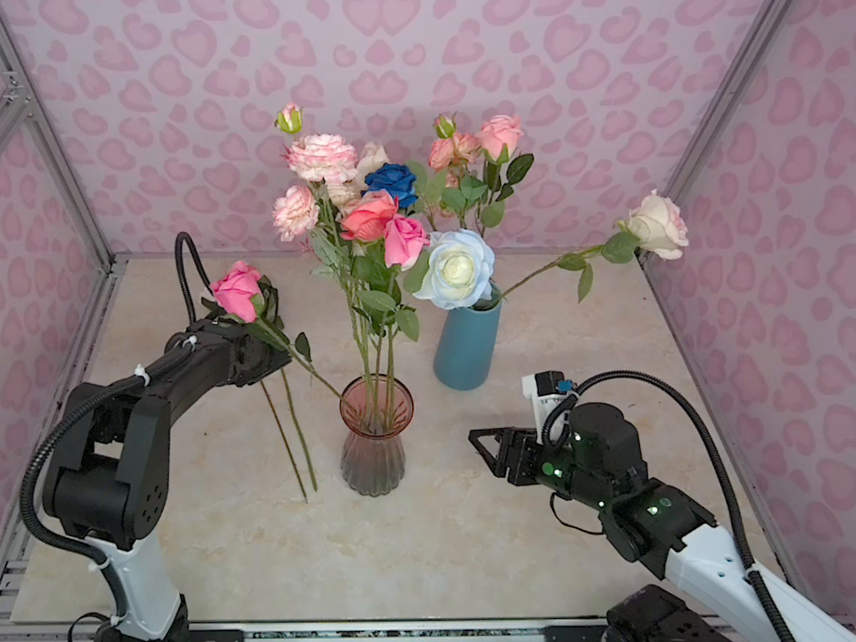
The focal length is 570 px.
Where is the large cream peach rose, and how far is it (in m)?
(373, 156), 0.748 m
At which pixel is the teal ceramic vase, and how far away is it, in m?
(465, 351), 0.988 m
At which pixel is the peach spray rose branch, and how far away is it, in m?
(346, 192), 0.715 m
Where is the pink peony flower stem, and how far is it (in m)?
(317, 163), 0.606 m
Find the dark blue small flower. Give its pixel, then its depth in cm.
(397, 179), 68.7 cm
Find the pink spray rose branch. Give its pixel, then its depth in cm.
(477, 185), 78.7 cm
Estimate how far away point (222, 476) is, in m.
0.927
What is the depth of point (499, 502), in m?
0.886
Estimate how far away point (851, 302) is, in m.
0.779
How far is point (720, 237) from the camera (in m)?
1.033
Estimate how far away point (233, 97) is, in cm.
99.5
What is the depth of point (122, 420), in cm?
53.6
